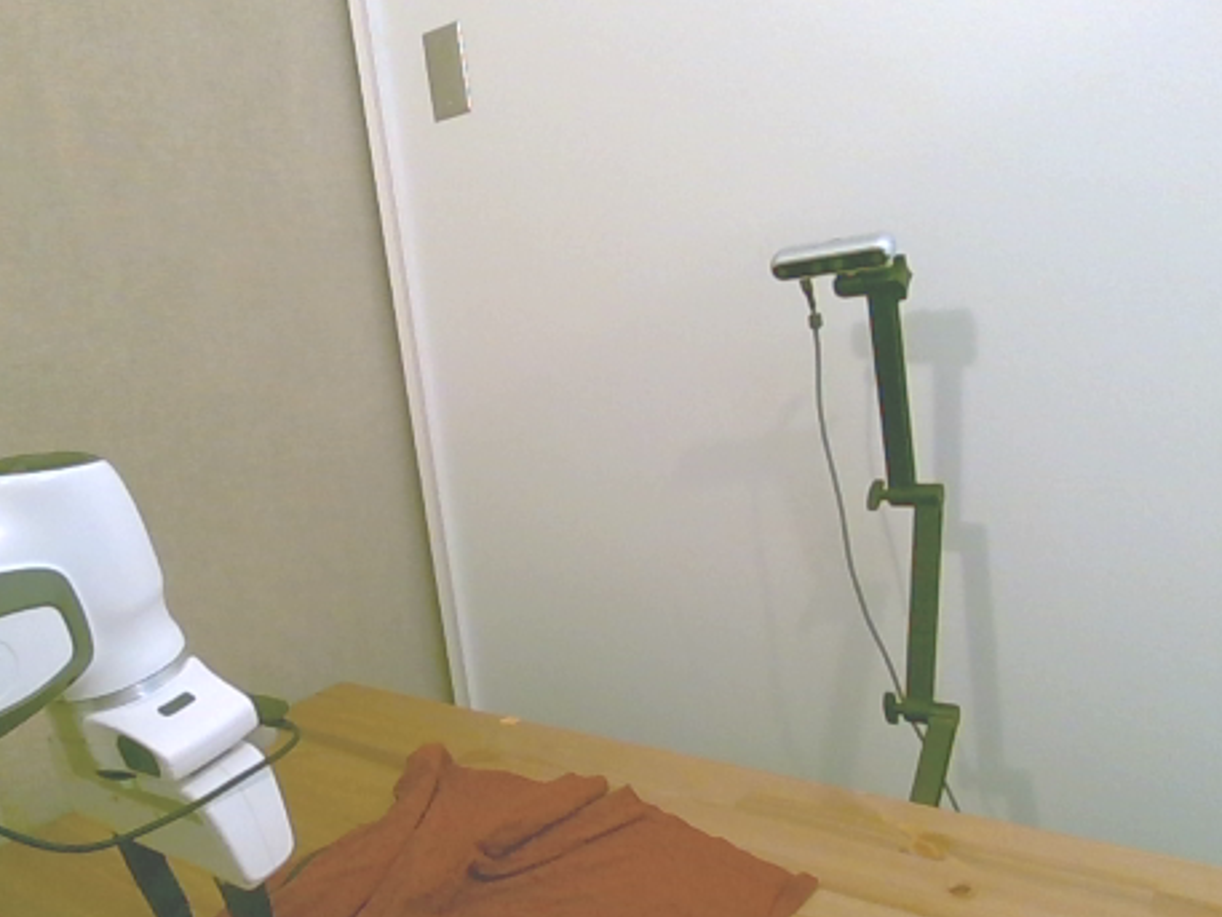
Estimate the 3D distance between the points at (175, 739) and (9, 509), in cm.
14.9
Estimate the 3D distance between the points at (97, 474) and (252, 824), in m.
0.213
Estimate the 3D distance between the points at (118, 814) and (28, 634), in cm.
19.3
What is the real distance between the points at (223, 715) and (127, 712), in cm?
5.4
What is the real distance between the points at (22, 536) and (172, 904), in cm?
30.3
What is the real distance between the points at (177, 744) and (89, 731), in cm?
6.0
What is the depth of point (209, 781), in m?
0.582
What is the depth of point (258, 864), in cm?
59.6
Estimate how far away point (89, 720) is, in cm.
59.3
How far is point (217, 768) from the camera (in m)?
0.589
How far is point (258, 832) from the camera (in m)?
0.596
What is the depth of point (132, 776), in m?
0.621
